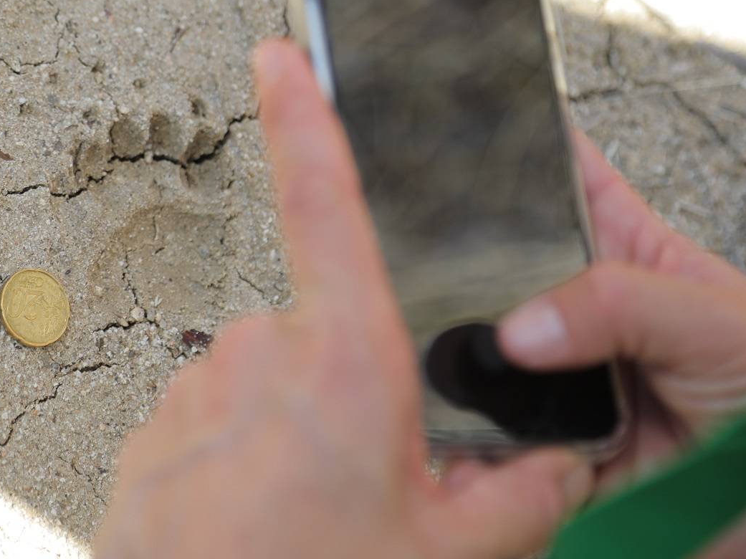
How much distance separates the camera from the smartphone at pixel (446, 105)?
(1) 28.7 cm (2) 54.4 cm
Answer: (1)
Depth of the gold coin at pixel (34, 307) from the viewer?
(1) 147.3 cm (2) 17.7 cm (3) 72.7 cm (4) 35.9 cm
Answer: (4)
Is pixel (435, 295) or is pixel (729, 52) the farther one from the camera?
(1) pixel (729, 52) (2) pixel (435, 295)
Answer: (1)
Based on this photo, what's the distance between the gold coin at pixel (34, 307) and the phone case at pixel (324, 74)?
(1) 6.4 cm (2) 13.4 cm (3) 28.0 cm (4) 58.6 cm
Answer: (2)
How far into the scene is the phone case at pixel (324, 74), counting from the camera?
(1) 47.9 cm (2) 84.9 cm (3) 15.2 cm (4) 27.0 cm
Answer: (4)
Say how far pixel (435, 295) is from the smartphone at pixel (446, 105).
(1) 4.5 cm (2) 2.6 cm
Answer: (1)
